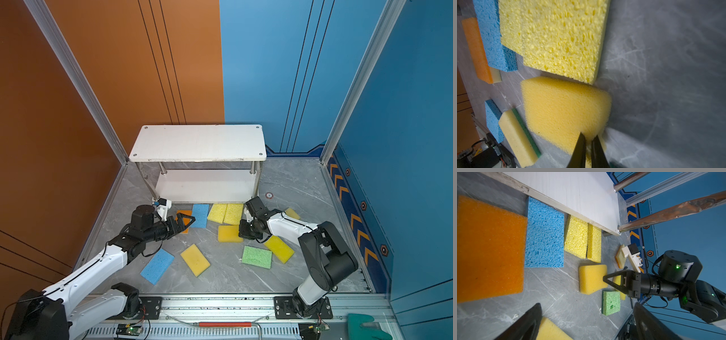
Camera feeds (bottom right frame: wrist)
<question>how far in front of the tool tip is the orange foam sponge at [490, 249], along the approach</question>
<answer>Close to 2.1 in.</answer>
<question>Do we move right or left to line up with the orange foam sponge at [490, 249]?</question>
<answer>Confirmed: left.</answer>
